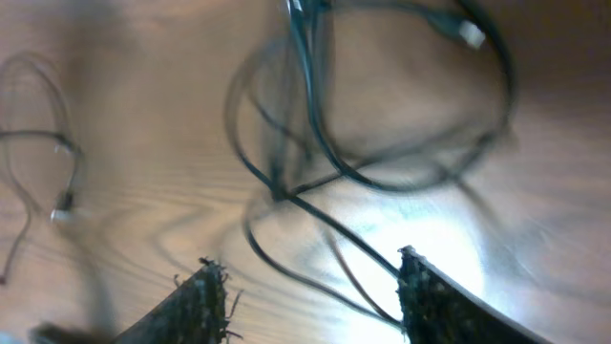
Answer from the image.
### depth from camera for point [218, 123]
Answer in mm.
280 millimetres or so.

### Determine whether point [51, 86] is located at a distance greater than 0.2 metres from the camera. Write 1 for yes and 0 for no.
1

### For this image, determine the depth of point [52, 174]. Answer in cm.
Point [52, 174] sits about 46.0 centimetres away.

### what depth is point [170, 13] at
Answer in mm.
About 293 millimetres from the camera.

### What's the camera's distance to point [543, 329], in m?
Around 0.175 metres.

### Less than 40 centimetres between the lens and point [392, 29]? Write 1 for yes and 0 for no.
1

